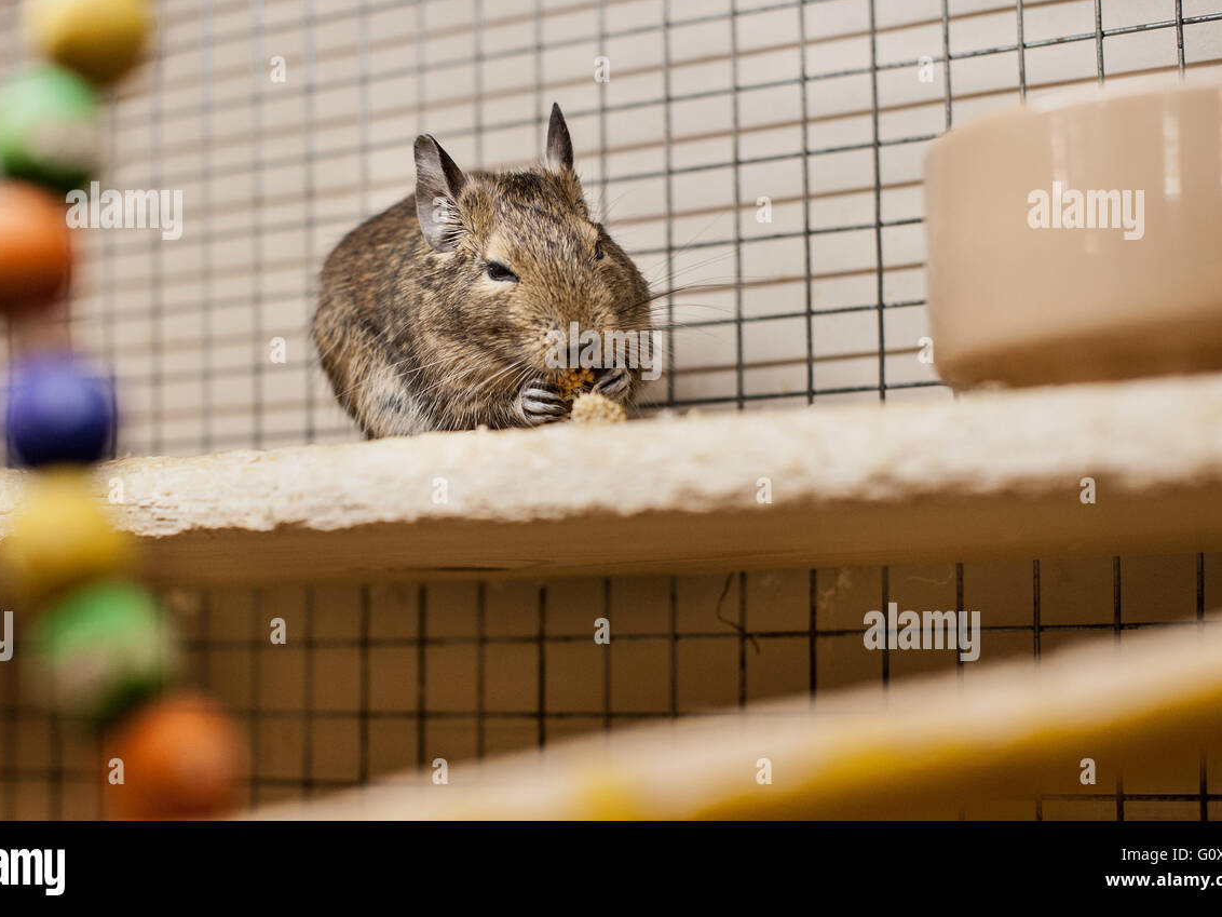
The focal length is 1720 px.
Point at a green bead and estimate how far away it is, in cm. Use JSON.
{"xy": [102, 650], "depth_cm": 29.5}
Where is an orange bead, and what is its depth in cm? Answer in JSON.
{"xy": [174, 760], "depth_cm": 29.2}
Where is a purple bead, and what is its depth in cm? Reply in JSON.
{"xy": [57, 412], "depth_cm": 32.6}
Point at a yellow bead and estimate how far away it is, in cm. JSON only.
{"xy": [59, 538], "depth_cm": 30.8}
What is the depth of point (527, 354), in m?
0.47
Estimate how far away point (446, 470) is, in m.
0.34
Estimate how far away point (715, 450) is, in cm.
32.4
